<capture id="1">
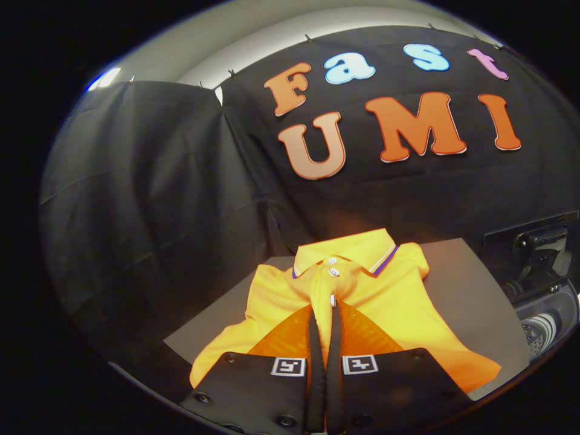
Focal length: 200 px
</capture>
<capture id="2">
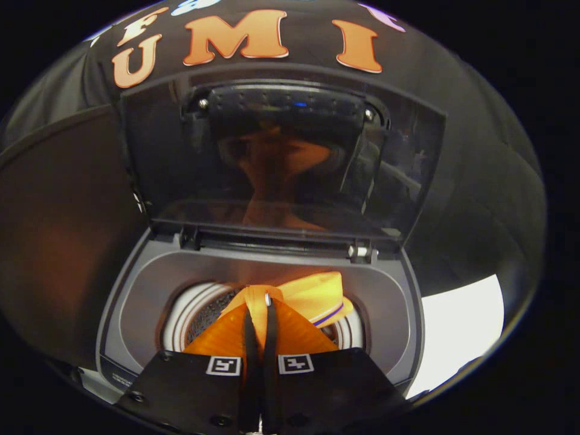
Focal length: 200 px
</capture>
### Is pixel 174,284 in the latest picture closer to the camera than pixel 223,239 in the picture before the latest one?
yes

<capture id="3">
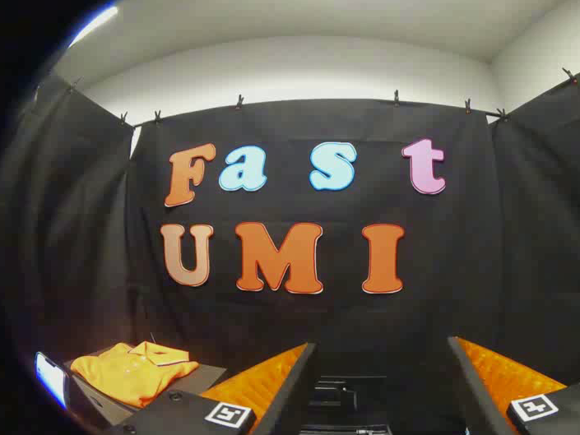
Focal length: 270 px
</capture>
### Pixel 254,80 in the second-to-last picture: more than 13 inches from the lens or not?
no

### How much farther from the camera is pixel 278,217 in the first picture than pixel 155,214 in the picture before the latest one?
30.0 inches

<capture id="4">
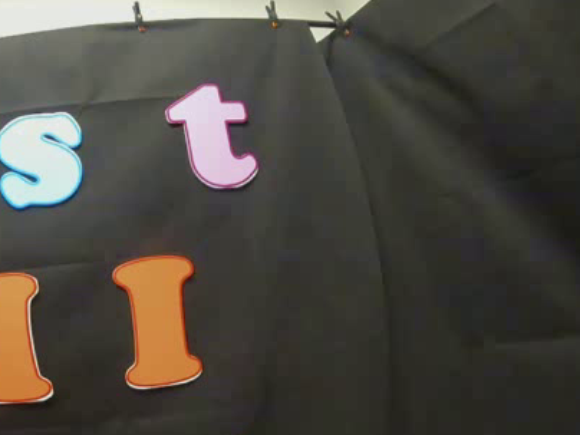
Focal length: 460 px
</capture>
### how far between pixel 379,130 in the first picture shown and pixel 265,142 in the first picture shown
approx. 22.3 inches

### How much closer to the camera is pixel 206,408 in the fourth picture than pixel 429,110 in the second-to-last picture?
7.6 inches

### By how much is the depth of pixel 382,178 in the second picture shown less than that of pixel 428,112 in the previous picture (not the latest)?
36.5 inches

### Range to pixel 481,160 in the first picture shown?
approx. 18.0 inches

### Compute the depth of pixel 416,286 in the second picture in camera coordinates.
approx. 9.0 inches

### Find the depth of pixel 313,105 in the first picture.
approx. 29.7 inches

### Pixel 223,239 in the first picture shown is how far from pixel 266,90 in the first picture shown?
approx. 35.8 inches

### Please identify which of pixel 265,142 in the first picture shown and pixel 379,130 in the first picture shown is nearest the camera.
pixel 379,130 in the first picture shown

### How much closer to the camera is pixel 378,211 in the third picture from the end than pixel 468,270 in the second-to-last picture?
28.0 inches

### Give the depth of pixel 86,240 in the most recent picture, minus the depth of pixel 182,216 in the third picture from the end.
27.5 inches

